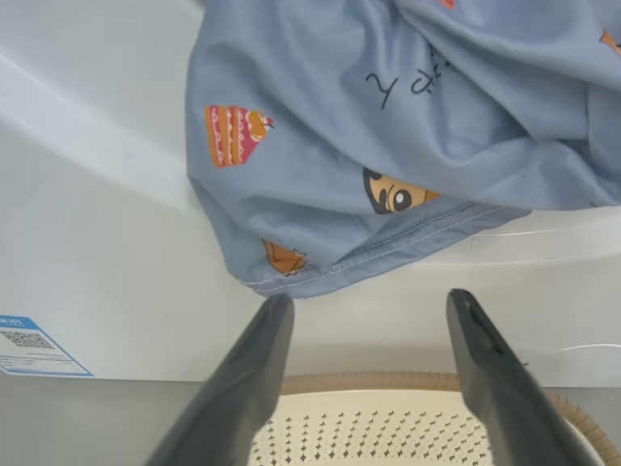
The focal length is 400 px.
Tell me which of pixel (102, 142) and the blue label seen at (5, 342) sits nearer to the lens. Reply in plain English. The nearer one is pixel (102, 142).
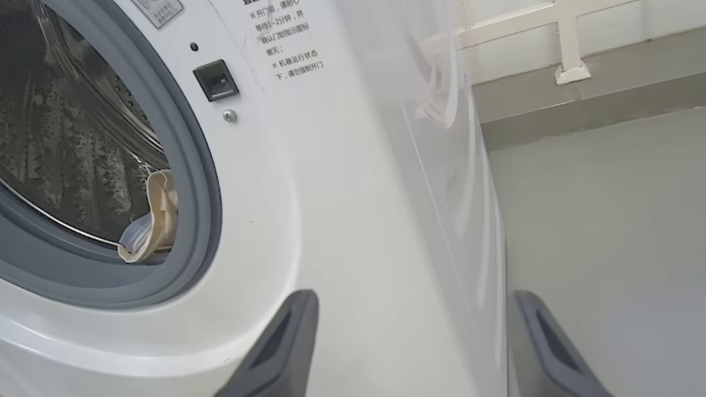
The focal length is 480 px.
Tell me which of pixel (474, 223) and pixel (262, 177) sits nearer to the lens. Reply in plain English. The nearer one is pixel (262, 177).
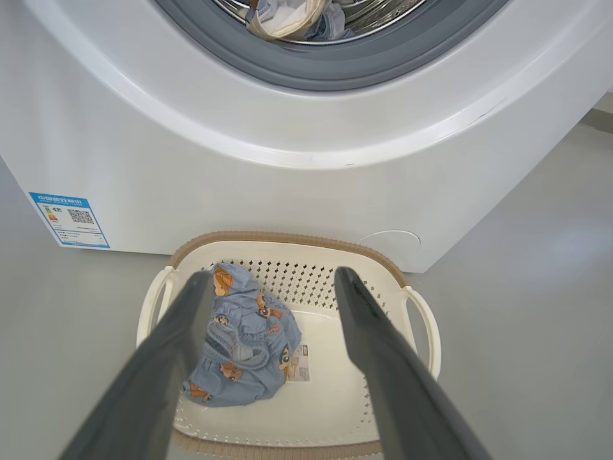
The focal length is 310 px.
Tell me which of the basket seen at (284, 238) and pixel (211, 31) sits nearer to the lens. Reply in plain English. The nearer one is pixel (211, 31).
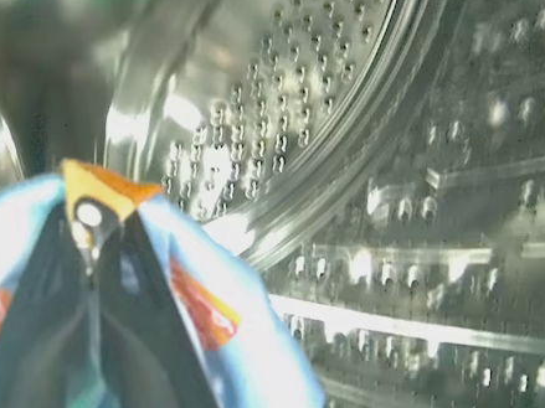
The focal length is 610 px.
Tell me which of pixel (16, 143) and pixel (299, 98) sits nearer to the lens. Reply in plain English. The nearer one is pixel (16, 143).
